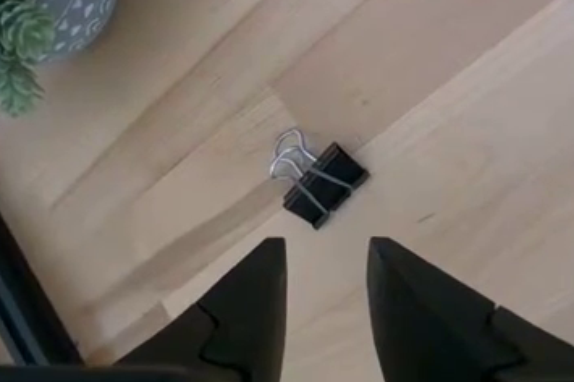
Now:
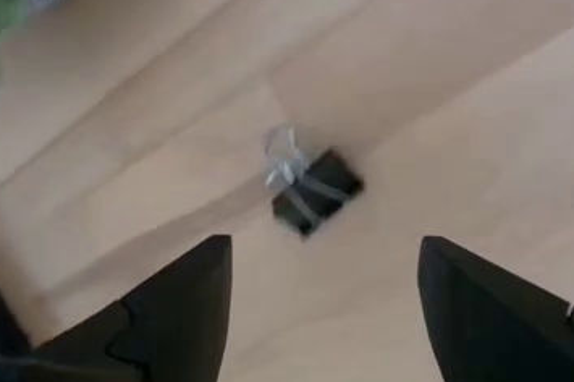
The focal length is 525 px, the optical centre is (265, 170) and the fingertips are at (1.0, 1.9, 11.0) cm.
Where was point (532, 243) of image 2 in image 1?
[536, 216]
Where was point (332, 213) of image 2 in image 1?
[340, 203]
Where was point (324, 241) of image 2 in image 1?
[334, 231]
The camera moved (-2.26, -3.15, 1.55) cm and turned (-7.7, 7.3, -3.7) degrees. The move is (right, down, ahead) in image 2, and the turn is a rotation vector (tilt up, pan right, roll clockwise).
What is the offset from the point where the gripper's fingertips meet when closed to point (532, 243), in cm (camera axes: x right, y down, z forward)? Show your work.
Same point in image 1: (536, 216)
Lens distortion: small
Corrected for the turn = (536, 216) rotated by (7.7, -7.3, 3.7) degrees = (454, 159)
Shift in y = 159 − 243 = -84 px
Pixels from centre = 159 − 170 = -11 px
Depth = (focal length × move down − pixels from centre × move ahead) / shift = (525 × (-3.15) − (-11) × 1.55) / (-84) = (-1653.75 − (-17.05)) / (-84) = -1636.7 / (-84) = 19.5 cm
Right of the camera = (x − centre x) × depth / focal length = (532 − 265) × 19.5 / 525 = 9.9 cm
Down from the camera = (y − centre y) × depth / focal length = (243 − 170) × 19.5 / 525 = 2.7 cm
From the fingertips = (right, down, depth) − fingertips = (9.9, 2.7, 19.5) − (1.0, 1.9, 11.0) = (8.9, 0.8, 8.5) cm
Between the fingers? no
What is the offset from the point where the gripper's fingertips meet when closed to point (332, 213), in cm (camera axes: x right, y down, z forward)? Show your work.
Same point in image 1: (340, 203)
Lens distortion: small
Corrected for the turn = (340, 203) rotated by (7.7, -7.3, 3.7) degrees = (273, 135)
Shift in y = 135 − 213 = -78 px
Pixels from centre = 135 − 170 = -35 px
Depth = (focal length × move down − pixels from centre × move ahead) / shift = (525 × (-3.15) − (-35) × 1.55) / (-78) = (-1653.75 − (-54.25)) / (-78) = -1599.5 / (-78) = 20.5 cm
Right of the camera = (x − centre x) × depth / focal length = (332 − 265) × 20.5 / 525 = 2.6 cm
Down from the camera = (y − centre y) × depth / focal length = (213 − 170) × 20.5 / 525 = 1.7 cm
From the fingertips = (right, down, depth) − fingertips = (2.6, 1.7, 20.5) − (1.0, 1.9, 11.0) = (1.6, -0.2, 9.5) cm
Between the fingers? no
